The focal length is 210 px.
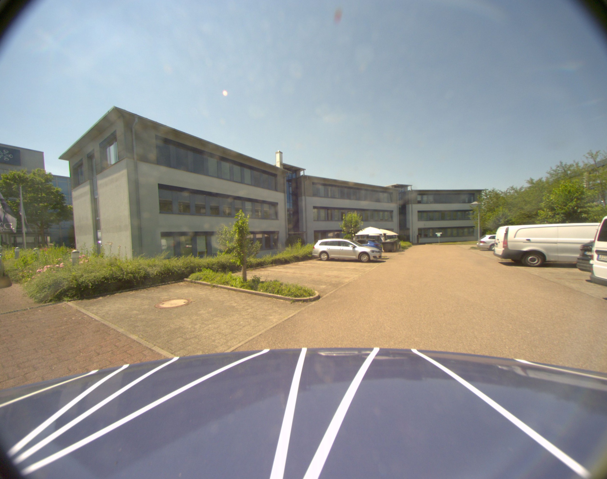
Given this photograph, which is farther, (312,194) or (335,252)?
(312,194)

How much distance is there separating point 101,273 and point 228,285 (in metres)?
3.77

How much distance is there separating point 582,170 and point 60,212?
61886 millimetres

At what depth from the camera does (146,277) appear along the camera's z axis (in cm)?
674

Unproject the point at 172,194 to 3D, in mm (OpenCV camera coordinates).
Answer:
(-9278, -3336, 14908)

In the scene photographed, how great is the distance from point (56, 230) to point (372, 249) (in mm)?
47606

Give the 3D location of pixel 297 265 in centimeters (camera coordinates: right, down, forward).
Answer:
(-43, 143, 1281)

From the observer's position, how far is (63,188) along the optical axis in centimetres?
3398

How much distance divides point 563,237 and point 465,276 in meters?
4.64

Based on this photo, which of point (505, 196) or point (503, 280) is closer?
point (503, 280)

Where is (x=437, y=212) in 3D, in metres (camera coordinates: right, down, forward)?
(25.20, -5.54, 40.34)

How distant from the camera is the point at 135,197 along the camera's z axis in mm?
12956

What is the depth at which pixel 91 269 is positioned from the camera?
21.5 feet

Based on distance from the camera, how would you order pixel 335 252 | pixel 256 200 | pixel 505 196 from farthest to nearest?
pixel 505 196 → pixel 256 200 → pixel 335 252

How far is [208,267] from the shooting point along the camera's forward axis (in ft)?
28.3

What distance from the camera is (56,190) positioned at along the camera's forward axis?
93.0 feet

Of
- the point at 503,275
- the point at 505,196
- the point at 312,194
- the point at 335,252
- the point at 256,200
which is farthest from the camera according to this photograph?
the point at 505,196

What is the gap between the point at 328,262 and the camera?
14101 millimetres

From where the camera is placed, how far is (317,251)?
14.4 metres

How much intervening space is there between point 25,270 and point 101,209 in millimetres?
8893

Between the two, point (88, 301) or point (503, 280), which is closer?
point (88, 301)

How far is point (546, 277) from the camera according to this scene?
784cm

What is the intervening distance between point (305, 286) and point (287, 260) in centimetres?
569
